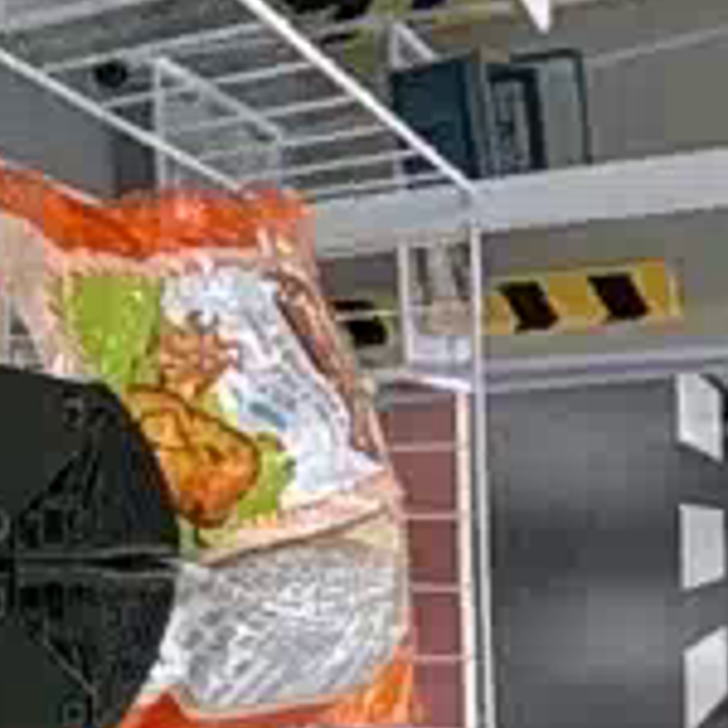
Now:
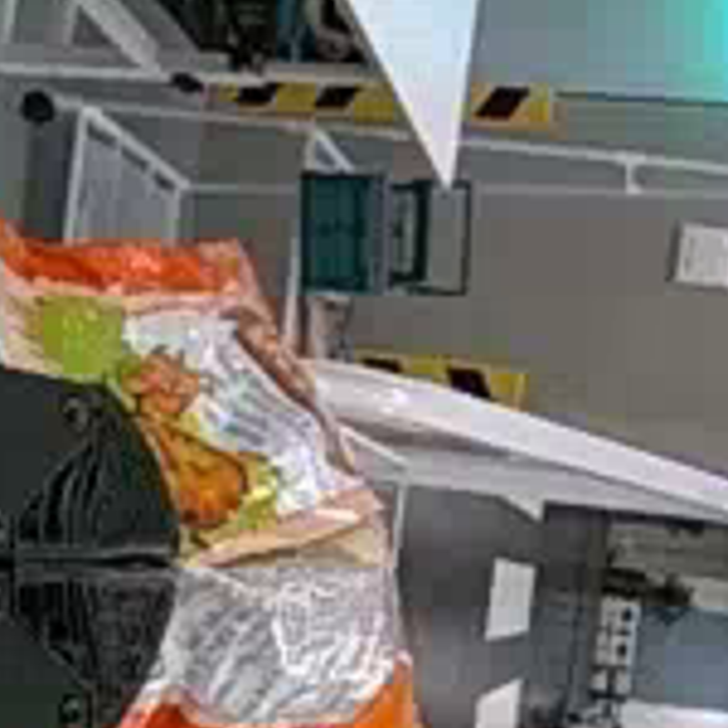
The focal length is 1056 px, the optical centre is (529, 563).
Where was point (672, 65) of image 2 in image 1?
out of view
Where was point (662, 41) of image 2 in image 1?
out of view
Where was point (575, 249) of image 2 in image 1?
[711, 114]
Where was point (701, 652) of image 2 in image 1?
out of view
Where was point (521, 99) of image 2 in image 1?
out of view
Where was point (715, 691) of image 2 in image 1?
out of view
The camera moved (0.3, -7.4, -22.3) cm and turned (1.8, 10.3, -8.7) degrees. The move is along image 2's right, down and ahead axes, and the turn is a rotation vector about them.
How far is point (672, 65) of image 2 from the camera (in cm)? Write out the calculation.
Same point in image 1: out of view, so can't triangulate
Depth ~ 237.7 cm
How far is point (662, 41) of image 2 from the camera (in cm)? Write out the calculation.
Same point in image 1: out of view, so can't triangulate
Depth ~ 238.4 cm
